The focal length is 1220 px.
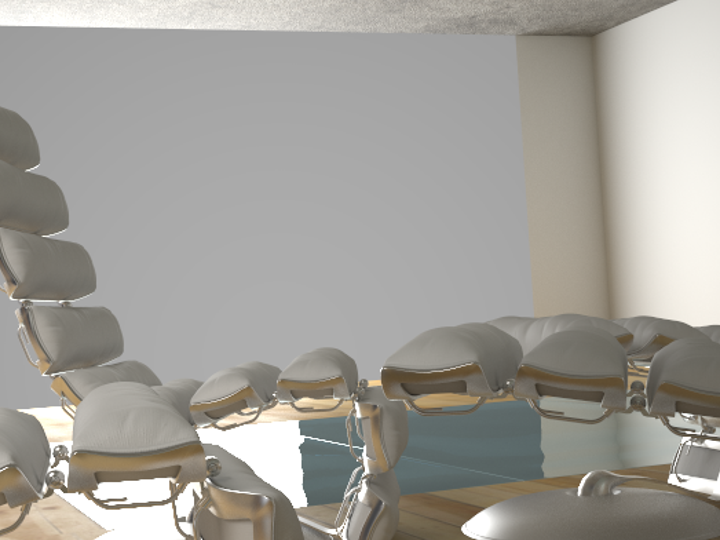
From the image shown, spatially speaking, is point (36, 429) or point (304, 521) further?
point (304, 521)

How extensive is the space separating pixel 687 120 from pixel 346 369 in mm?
6567

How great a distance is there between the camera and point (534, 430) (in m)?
4.50

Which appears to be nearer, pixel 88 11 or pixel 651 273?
pixel 88 11

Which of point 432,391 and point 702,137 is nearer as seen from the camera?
point 432,391

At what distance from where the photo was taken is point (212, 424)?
2308 mm

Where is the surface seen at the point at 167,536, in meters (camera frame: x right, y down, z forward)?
(-0.38, 0.52, 2.34)

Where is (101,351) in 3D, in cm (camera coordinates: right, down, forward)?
(-55, 17, 254)

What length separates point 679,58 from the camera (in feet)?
27.8

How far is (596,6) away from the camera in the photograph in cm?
845

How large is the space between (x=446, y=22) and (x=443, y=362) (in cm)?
735

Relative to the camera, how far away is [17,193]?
2359 mm

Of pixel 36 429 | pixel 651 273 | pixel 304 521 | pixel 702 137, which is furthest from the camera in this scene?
pixel 651 273

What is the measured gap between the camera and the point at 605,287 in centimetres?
933

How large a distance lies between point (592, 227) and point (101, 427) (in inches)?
332

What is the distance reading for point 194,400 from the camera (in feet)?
7.27

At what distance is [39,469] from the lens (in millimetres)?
1286

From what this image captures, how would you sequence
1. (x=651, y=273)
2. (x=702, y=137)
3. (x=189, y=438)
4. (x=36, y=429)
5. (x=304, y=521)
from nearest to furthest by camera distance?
(x=189, y=438), (x=36, y=429), (x=304, y=521), (x=702, y=137), (x=651, y=273)

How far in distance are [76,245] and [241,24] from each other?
18.9 feet

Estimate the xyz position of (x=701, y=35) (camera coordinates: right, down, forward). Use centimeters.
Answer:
(224, -154, 826)

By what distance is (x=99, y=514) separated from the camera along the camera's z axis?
3.03m

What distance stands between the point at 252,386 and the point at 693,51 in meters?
6.78

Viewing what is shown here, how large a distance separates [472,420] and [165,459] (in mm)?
3994
